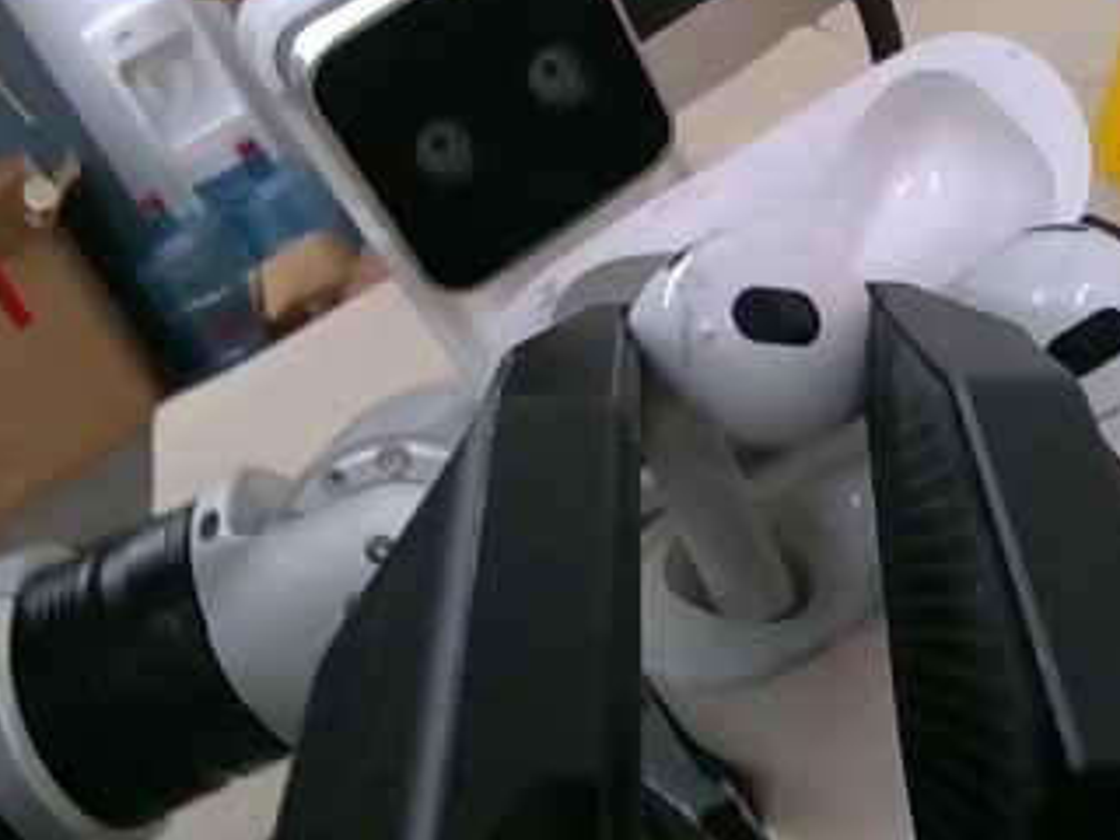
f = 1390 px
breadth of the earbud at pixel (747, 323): 0.016 metres
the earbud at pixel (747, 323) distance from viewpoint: 0.094 metres
